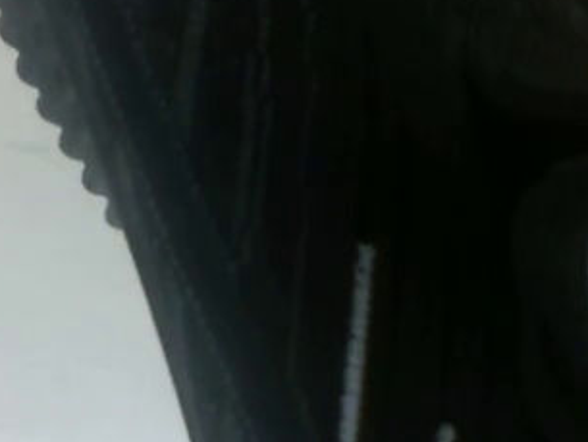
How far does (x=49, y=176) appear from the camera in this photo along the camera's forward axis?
361 millimetres

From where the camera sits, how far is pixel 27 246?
35.6cm

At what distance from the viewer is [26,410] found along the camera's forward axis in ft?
1.140

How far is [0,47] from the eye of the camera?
0.365 meters

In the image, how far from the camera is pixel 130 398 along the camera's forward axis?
1.168ft

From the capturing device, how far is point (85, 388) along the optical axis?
353mm
